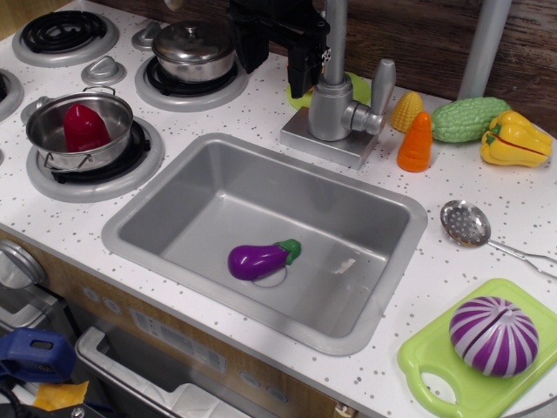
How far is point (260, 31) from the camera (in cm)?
41.5
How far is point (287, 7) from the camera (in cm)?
38.3
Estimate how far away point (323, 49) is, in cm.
38.4
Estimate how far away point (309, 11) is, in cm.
38.5
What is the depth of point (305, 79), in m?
0.42
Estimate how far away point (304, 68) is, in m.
0.39
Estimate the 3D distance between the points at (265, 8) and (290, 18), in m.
0.02
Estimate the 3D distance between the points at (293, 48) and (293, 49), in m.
0.001
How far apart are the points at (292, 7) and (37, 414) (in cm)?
30.8
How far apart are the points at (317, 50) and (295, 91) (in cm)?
4.3
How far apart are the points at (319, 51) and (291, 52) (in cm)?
2.1
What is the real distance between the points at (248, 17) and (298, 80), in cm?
6.7
